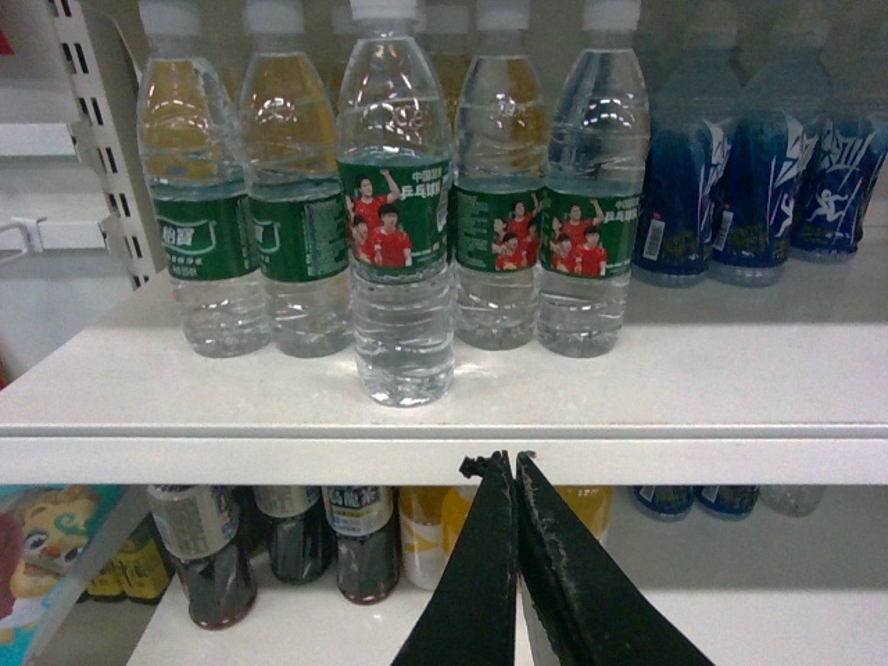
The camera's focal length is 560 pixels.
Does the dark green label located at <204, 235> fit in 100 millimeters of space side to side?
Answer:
Yes.
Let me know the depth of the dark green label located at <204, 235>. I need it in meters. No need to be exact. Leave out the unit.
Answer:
0.36
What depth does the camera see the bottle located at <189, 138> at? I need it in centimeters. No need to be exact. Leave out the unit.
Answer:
33
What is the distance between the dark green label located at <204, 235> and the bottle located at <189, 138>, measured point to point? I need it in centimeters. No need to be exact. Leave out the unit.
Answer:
6
